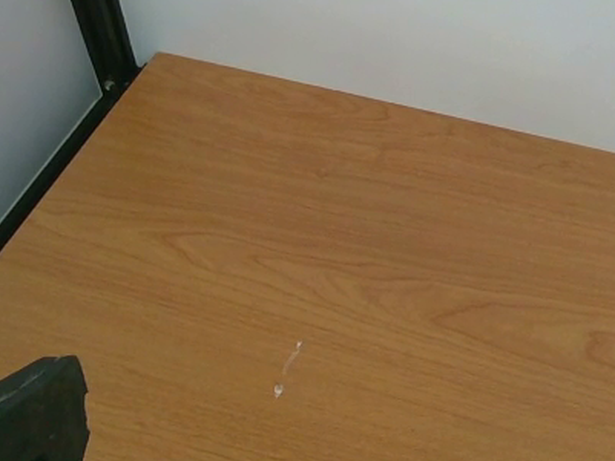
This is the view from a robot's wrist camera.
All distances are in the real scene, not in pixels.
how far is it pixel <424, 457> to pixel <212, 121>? 32.2 cm
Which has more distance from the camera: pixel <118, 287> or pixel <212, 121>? pixel <212, 121>
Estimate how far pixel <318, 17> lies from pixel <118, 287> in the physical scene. 26.9 cm
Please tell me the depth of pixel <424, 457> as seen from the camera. 36.1 cm
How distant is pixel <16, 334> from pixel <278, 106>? 27.4 cm
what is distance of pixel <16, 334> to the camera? 40.9 cm
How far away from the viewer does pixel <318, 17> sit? 50.0 cm
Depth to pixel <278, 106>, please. 54.0 cm
